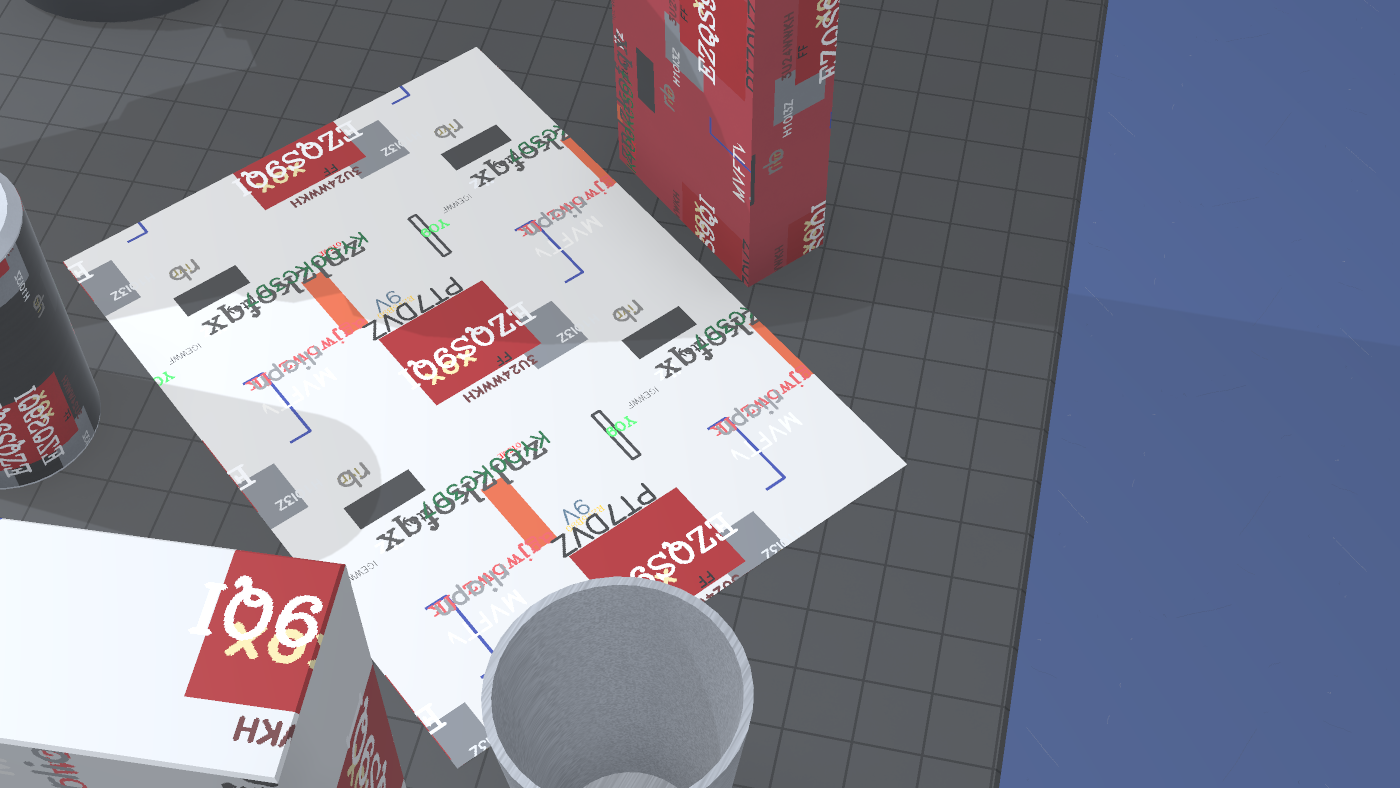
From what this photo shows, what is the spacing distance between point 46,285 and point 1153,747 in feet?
3.498

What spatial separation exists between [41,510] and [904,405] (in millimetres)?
337

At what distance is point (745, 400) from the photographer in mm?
800

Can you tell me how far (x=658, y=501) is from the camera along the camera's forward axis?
771mm

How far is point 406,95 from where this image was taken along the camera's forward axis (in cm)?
90.4

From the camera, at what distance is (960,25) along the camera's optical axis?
93.0 centimetres

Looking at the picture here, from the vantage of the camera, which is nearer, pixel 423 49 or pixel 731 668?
pixel 731 668

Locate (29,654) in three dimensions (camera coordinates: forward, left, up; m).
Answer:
(0.416, 0.139, -0.054)

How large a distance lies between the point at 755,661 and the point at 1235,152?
1349 millimetres

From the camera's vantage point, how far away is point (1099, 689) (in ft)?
5.217

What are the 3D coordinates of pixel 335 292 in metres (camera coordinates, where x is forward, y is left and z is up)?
(0.835, 0.151, 0.042)

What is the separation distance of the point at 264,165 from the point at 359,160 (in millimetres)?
41

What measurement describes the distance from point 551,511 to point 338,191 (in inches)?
7.61

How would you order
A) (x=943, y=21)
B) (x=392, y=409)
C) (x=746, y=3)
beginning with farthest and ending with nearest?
1. (x=943, y=21)
2. (x=392, y=409)
3. (x=746, y=3)

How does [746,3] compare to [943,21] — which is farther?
[943,21]

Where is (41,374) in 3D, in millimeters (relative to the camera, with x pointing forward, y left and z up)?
(738, 242, 7)

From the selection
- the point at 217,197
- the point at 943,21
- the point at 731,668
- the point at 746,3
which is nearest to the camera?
the point at 731,668

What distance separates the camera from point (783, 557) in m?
0.756

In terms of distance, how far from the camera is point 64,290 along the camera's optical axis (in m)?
0.836

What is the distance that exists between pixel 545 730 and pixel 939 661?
15.6 centimetres

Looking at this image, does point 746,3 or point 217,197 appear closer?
point 746,3

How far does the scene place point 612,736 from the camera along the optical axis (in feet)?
2.238

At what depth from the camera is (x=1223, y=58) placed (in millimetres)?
2018
